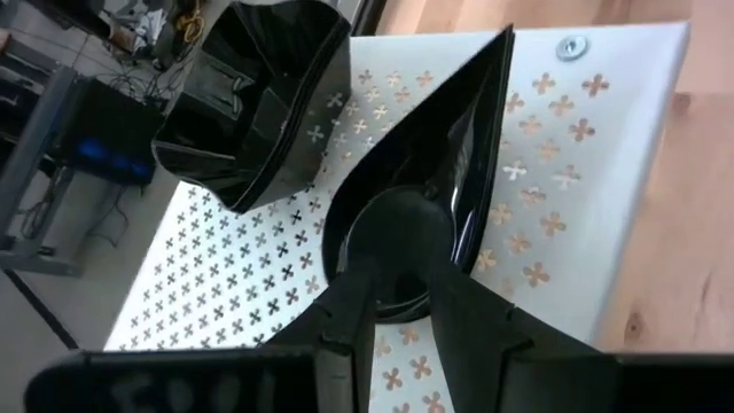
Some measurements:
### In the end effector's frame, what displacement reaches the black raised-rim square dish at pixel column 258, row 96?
left: 69mm / up: 45mm / forward: 107mm

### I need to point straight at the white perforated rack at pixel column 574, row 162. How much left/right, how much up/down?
right: 53mm / up: 30mm

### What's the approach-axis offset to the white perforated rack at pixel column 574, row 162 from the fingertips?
17mm

